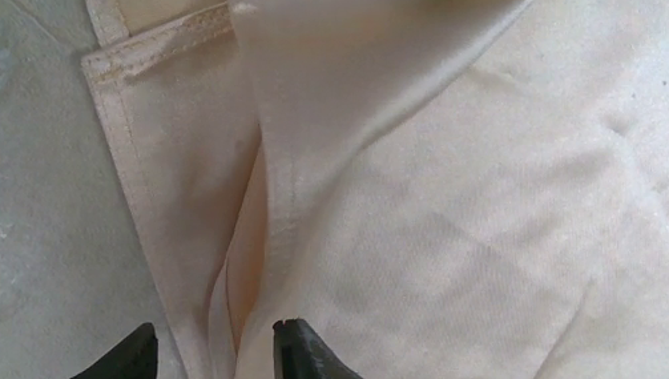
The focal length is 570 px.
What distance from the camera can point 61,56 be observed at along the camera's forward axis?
143 mm

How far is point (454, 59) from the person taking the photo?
0.18 meters

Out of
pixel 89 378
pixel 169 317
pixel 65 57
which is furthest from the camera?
pixel 169 317

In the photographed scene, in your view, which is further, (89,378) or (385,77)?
(385,77)

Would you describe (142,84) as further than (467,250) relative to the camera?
No

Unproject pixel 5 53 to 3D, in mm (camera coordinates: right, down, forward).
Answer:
(-83, -35, 137)

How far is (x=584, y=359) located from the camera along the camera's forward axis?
236 mm

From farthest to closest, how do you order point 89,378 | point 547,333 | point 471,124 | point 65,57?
point 547,333 → point 471,124 → point 65,57 → point 89,378

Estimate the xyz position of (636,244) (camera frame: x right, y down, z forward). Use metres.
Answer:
(0.112, 0.021, 0.230)

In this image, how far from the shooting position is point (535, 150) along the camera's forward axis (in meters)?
0.20

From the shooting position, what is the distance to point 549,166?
0.21m

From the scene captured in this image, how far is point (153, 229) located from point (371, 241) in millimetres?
70

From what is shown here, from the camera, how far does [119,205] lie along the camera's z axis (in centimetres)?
15.6

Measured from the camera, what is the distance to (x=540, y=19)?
0.19m

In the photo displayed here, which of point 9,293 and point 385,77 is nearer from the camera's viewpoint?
point 9,293

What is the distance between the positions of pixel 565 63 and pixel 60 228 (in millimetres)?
167

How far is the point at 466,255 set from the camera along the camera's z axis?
20.4 cm

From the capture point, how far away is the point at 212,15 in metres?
0.15

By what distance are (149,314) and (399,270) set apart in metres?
0.08

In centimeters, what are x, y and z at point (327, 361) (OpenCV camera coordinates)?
(-0.1, 3.4, 11.3)

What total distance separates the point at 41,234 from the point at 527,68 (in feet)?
0.52

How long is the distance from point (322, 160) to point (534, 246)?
0.09 meters
